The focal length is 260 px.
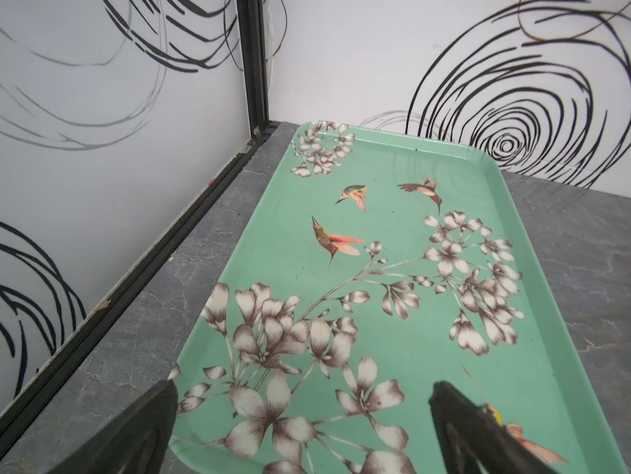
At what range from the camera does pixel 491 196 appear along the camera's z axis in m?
0.379

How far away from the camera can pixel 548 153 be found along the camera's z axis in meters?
0.441

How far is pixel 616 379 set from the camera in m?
0.231

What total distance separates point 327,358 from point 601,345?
0.251 m

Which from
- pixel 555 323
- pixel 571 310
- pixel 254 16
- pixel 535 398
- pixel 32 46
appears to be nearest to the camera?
pixel 32 46

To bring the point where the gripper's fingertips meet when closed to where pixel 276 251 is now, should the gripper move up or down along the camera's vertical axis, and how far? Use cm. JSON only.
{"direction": "up", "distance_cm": 3.8}

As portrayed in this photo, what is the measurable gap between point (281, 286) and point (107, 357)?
0.500ft

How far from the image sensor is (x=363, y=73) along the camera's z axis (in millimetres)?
450

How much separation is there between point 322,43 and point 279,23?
0.258ft

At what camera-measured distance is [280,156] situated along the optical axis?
0.416 m

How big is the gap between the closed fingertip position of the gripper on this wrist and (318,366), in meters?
0.128

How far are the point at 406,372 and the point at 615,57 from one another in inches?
18.30

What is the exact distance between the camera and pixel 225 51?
0.376 meters

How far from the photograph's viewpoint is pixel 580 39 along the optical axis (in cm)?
35.9

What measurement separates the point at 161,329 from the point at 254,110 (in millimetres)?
395

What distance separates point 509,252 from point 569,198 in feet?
0.584

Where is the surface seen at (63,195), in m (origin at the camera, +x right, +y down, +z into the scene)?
(-0.214, -0.033, 0.216)

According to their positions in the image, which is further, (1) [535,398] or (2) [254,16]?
(2) [254,16]

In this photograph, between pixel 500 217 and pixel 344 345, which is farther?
pixel 500 217

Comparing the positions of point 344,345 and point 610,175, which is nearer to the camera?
point 344,345

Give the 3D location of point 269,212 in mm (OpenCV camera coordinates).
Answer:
(-57, -27, 324)

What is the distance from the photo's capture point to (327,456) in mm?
176

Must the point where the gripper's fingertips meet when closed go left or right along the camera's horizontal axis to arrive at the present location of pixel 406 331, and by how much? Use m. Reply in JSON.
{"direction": "right", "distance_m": 0.085}

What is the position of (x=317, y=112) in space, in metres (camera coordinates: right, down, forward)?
(0.003, -0.219, 0.506)

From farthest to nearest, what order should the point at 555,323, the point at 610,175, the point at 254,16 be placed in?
1. the point at 610,175
2. the point at 254,16
3. the point at 555,323

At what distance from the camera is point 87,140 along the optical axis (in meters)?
0.224

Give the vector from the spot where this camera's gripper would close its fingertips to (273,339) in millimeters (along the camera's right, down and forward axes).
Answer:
(-31, 30, 130)
